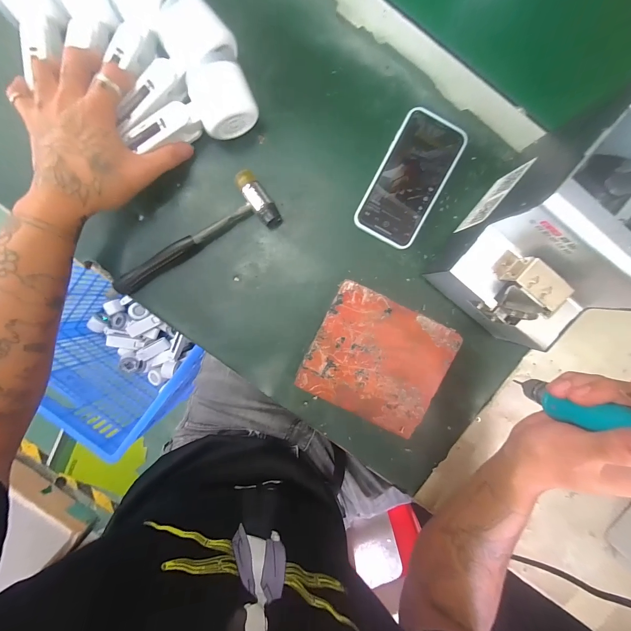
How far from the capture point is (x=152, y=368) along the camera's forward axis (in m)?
1.030

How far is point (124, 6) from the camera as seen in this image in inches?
11.38

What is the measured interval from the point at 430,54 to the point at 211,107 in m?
0.250

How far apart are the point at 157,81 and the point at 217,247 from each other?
0.552ft

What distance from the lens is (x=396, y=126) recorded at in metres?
0.330

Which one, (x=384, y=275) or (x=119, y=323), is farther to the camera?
(x=119, y=323)

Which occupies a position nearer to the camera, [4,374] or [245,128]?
[4,374]

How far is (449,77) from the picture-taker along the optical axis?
0.331m

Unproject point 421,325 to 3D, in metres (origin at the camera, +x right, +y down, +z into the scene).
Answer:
(0.114, 0.010, 0.315)

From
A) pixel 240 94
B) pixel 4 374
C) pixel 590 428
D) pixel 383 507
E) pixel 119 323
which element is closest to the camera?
pixel 590 428

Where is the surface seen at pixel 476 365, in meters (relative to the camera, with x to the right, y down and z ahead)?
(0.202, 0.062, 0.366)

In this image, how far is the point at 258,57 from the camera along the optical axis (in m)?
0.320

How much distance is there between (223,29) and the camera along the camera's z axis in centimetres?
29.1

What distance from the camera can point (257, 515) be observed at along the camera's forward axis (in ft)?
0.993

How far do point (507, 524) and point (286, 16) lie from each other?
0.574 metres

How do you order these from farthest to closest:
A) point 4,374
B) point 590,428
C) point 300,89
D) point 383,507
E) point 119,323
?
point 119,323, point 383,507, point 300,89, point 4,374, point 590,428

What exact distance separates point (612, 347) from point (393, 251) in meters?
0.294

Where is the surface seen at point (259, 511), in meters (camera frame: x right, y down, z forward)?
(-0.060, 0.208, 0.310)

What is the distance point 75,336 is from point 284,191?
101.6cm

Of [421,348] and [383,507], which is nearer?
[421,348]

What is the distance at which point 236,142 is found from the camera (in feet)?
1.103

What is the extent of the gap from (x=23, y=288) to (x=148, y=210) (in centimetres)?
14.5

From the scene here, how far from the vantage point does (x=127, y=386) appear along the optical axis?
0.945 m
